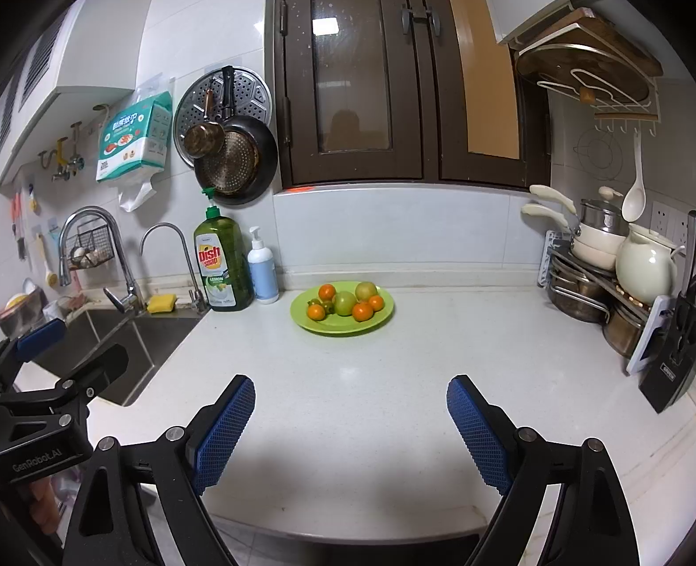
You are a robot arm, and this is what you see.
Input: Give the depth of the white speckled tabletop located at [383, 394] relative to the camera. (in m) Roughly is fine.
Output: The white speckled tabletop located at [383, 394] lies at roughly 0.37 m from the camera.
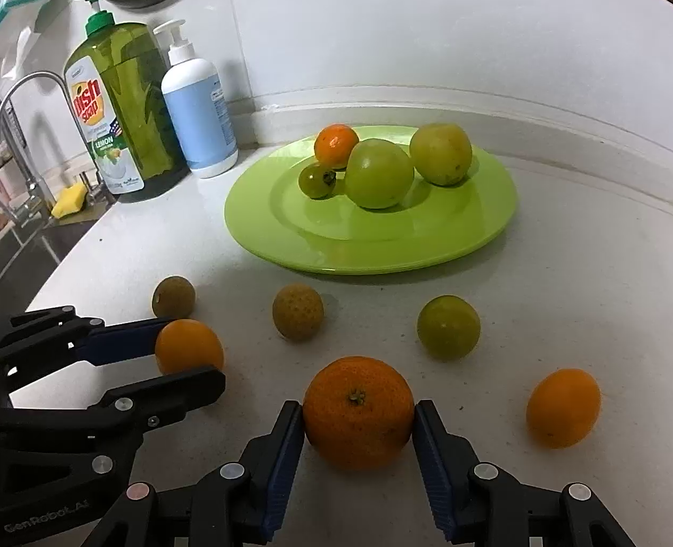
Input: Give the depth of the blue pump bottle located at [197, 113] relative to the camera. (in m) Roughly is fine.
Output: The blue pump bottle located at [197, 113] lies at roughly 0.28 m from the camera.
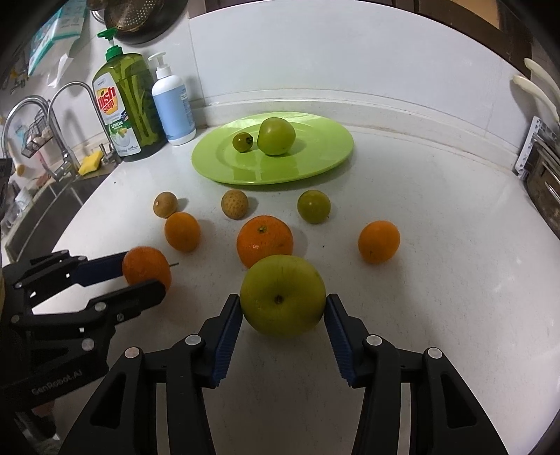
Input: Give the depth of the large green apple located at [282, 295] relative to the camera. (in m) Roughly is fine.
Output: The large green apple located at [282, 295] lies at roughly 0.10 m from the camera.
